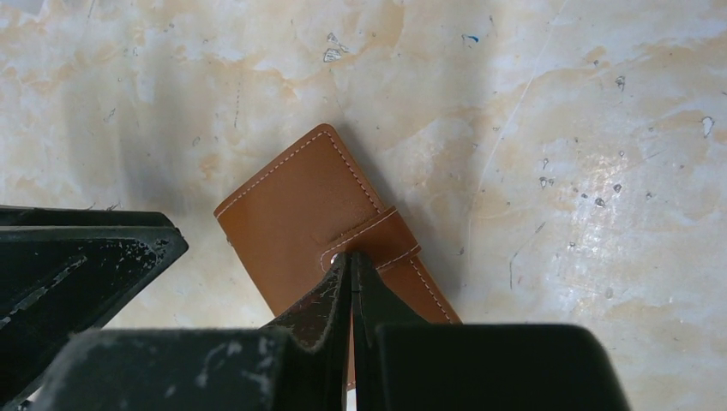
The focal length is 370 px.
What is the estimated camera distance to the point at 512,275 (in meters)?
0.153

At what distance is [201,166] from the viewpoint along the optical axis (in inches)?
7.69

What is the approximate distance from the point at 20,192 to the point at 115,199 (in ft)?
0.292

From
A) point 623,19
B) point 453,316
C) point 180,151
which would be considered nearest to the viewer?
point 623,19

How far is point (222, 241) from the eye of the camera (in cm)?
19.9

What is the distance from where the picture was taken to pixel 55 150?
0.230 meters

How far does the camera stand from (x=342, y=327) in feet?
0.251

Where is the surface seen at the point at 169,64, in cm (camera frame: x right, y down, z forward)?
(-10.1, -7.4, 19.0)

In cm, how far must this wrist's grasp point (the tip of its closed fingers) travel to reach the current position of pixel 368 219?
1.8

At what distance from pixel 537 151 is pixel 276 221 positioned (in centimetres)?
11.3

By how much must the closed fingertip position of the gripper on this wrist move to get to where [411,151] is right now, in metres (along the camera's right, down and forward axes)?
(0.024, -0.044, 0.008)

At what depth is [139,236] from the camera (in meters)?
0.151

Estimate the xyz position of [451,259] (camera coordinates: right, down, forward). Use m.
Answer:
(0.038, 0.022, 0.160)

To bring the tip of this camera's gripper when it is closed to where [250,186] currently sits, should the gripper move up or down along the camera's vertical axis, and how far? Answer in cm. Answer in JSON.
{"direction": "up", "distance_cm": 3.0}

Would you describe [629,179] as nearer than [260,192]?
Yes

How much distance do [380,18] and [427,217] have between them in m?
0.085

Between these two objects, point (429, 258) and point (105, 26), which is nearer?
point (429, 258)

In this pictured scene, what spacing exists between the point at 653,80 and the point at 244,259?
17.9 cm

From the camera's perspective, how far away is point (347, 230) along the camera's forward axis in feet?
0.522

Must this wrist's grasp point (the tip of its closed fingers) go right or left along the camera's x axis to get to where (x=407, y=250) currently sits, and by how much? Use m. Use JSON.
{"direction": "right", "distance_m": 0.022}

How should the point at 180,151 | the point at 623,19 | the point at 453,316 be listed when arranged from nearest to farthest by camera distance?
the point at 623,19
the point at 453,316
the point at 180,151

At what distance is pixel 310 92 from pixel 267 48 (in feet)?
0.099

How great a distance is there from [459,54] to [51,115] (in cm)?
24.4

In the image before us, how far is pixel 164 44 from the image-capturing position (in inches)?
7.45

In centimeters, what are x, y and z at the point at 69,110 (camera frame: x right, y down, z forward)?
(-17.7, -5.9, 22.0)

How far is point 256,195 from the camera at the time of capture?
16.9cm

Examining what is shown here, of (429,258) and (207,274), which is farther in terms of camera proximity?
(207,274)
